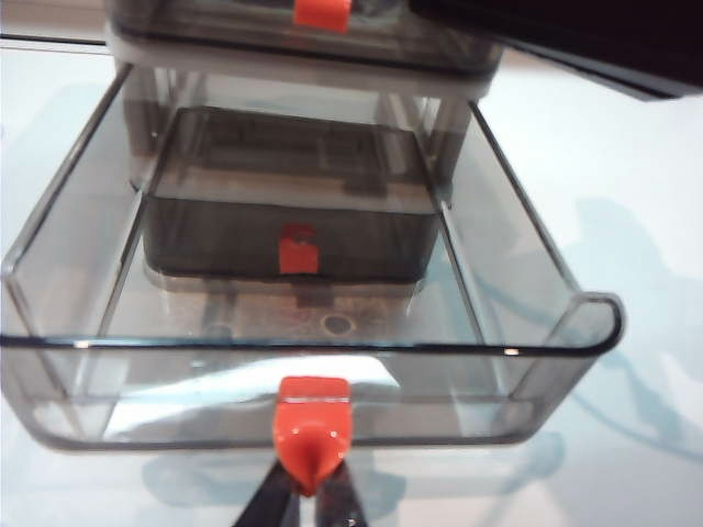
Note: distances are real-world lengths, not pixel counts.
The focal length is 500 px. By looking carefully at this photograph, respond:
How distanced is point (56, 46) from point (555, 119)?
425 mm

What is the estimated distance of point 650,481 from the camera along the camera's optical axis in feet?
0.623

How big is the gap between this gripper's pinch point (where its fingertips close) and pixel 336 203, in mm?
123

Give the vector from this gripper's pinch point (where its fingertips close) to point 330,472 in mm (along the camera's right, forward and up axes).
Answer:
(4, -8, 2)

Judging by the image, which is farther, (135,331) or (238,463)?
(135,331)

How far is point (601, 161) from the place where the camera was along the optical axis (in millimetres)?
401

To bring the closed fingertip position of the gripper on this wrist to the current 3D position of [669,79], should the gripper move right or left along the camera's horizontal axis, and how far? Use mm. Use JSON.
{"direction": "right", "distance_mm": 84}

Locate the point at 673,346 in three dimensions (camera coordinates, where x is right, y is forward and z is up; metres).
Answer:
(0.156, 0.250, -0.041)

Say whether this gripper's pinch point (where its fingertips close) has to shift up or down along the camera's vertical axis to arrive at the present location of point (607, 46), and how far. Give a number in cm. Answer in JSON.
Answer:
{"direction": "up", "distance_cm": 9.3}

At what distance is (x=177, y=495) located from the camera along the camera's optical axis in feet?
0.520

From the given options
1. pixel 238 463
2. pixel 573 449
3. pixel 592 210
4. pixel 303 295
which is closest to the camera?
pixel 238 463

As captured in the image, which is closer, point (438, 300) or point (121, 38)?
point (121, 38)

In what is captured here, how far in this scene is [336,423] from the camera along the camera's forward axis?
3.59 inches

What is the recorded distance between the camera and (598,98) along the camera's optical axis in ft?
1.700

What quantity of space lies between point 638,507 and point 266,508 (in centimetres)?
16.2

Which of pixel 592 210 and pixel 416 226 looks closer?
pixel 416 226

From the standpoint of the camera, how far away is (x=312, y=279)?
228 millimetres

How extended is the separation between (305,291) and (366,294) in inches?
1.14

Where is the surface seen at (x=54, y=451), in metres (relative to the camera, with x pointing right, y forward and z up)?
(-0.099, 0.162, -0.060)

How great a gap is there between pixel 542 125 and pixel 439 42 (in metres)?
0.310

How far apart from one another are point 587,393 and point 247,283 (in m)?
0.157

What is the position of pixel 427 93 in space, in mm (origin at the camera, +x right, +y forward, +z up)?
(23, 174, 60)

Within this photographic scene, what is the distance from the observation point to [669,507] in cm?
18.3

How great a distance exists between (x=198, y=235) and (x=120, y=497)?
9.8cm

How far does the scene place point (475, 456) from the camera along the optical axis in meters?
0.186

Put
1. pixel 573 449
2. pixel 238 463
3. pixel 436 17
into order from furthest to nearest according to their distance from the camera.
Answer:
pixel 573 449 → pixel 238 463 → pixel 436 17

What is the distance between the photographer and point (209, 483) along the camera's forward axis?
0.163 metres
